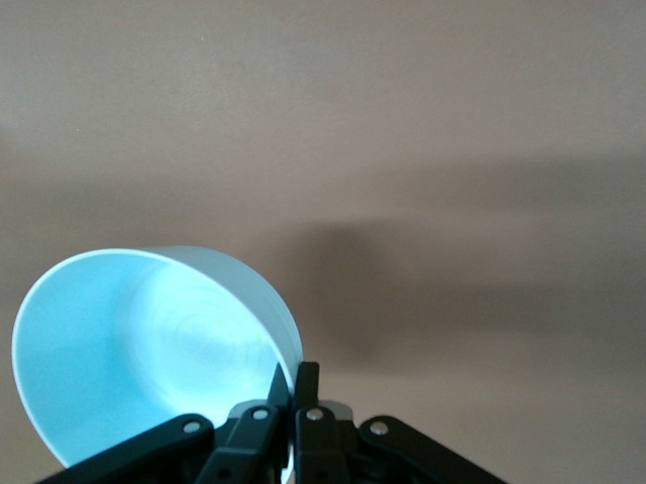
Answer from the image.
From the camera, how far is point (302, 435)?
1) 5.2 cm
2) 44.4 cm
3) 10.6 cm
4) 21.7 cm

3) 10.6 cm

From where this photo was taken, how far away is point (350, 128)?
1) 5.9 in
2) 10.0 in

2) 10.0 in

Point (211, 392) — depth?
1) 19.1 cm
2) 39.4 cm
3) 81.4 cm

1) 19.1 cm

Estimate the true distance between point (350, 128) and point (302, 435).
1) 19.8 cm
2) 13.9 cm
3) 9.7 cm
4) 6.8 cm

1) 19.8 cm

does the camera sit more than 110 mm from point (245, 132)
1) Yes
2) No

1) Yes

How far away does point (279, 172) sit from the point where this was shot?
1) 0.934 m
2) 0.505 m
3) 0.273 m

3) 0.273 m

